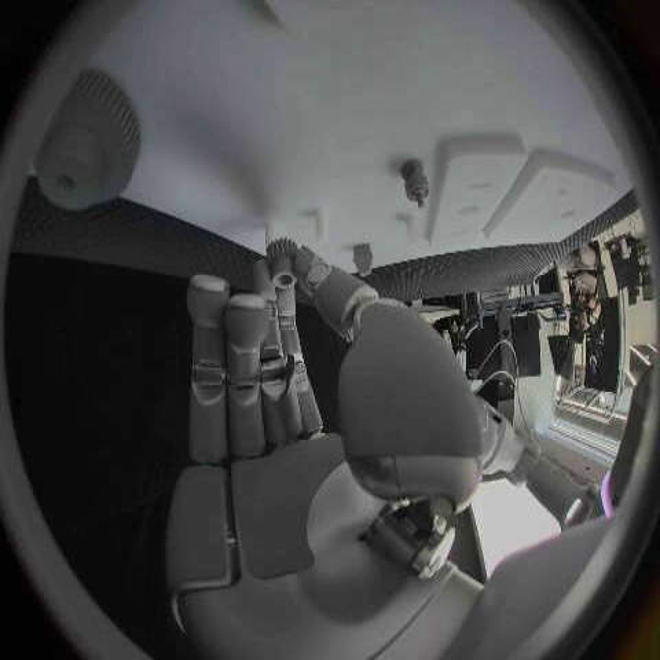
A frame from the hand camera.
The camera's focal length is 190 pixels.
Along the camera's viewing axis, the point at column 238, row 245 is 16.0 centimetres out.
The range from the camera to the point at column 362, row 182 is 9.9 centimetres.
Taking depth into account, the point at column 406, row 256 and the point at column 404, row 274 are 9.6 centimetres apart.
The z-distance from the camera to the point at column 404, row 274 is 30.7 centimetres.
